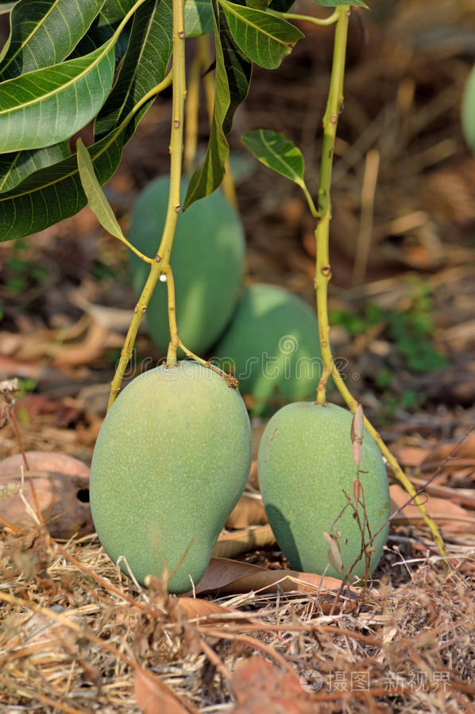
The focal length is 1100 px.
### Does a 10cm opening suffice to grasp the green mango seen at (169, 470) across its width?
yep

### What distance is the mango stem seen at (326, 266) from the camera at?
64.6cm

### Do you think the green mango seen at (169, 470) or the mango stem seen at (326, 266) is bigger in real life?
the mango stem

### Camera distance of the green leaf seen at (96, 193)?
57.7cm

